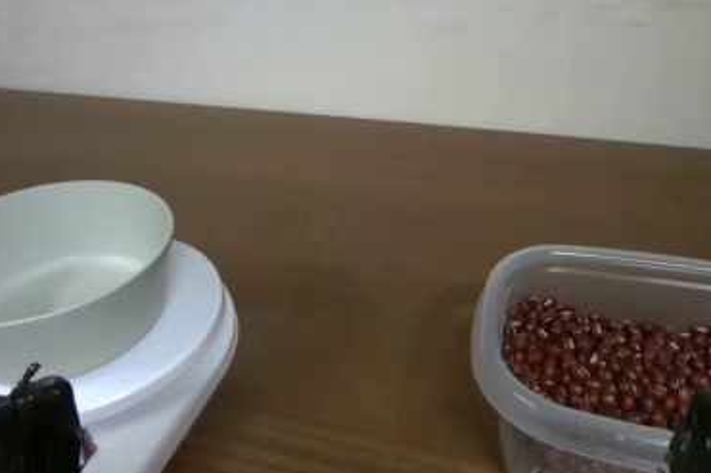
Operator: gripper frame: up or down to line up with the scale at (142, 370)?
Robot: Down.
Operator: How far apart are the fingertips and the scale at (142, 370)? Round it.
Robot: 0.23 meters.
